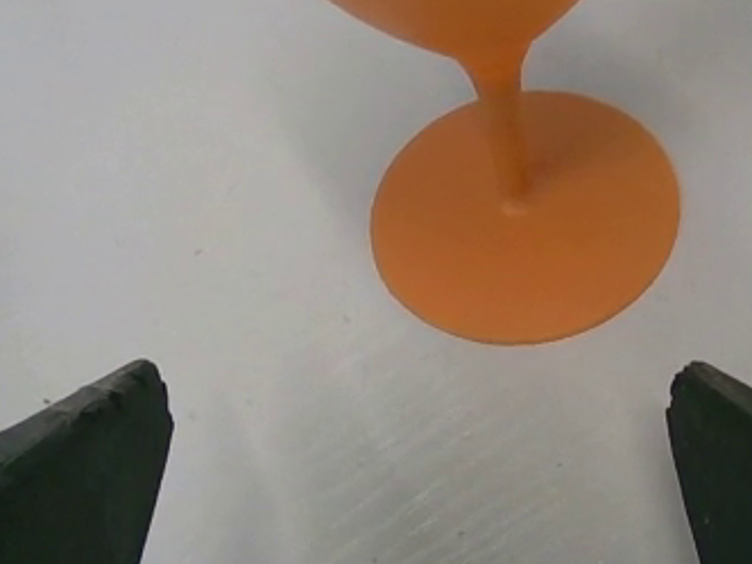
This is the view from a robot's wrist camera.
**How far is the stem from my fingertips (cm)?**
6 centimeters

